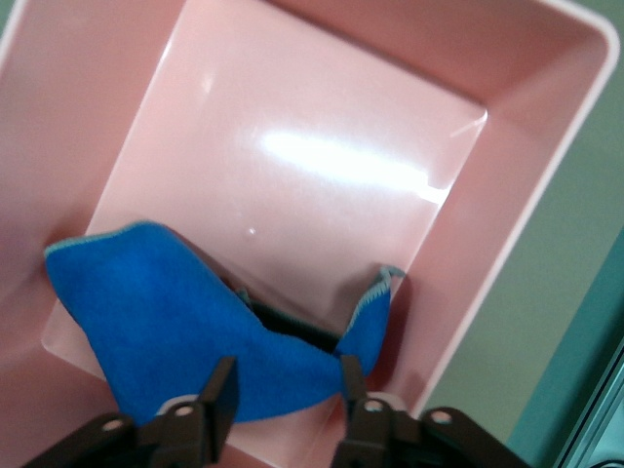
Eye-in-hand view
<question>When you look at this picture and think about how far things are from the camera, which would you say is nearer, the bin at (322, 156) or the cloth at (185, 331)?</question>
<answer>the cloth</answer>
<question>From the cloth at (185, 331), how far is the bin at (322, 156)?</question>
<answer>0.141 metres</answer>
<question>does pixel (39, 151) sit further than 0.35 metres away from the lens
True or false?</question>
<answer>false</answer>
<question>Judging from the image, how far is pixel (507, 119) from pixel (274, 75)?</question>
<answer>0.150 metres</answer>
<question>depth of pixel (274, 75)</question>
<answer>0.255 metres</answer>
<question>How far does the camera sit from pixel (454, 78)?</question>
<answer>0.243 metres</answer>
